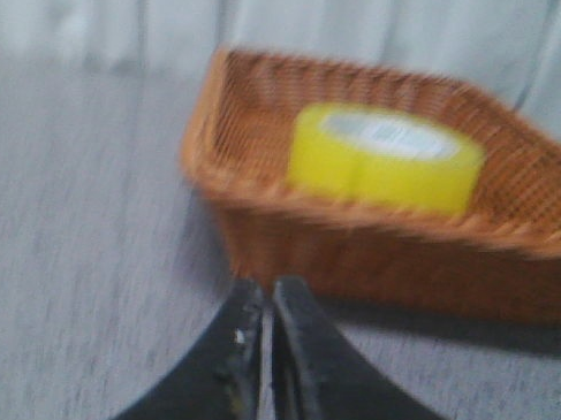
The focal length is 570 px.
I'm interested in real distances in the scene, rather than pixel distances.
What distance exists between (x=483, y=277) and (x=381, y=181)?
73 mm

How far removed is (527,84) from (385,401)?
0.656m

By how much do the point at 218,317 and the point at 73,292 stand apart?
6.82 inches

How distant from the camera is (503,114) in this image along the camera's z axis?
17.82 inches

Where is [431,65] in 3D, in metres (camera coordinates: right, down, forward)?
(0.169, -0.163, 0.637)

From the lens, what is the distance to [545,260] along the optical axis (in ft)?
0.759

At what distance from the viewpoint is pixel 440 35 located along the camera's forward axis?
0.623 meters

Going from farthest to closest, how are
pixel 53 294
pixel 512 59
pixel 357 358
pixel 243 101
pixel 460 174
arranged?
pixel 512 59
pixel 243 101
pixel 460 174
pixel 53 294
pixel 357 358

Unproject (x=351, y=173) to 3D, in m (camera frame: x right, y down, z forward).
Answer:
(0.038, -0.020, 0.302)

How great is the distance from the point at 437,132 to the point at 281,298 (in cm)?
29.3

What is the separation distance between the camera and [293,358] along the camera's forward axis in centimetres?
8.3

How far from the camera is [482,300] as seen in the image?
10.50 inches

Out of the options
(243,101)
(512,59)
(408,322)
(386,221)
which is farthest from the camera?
(512,59)

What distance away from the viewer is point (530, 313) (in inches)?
10.82

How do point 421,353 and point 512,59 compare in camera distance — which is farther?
point 512,59

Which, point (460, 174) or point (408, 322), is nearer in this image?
point (408, 322)

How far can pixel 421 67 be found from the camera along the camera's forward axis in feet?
2.115

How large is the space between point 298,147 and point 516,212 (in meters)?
0.155

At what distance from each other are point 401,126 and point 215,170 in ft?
0.610

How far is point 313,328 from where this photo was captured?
91 millimetres

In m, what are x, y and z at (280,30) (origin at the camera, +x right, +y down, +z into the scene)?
(0.000, -0.197, 0.616)

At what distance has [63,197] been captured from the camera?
32.3 cm

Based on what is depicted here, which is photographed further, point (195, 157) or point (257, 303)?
point (195, 157)
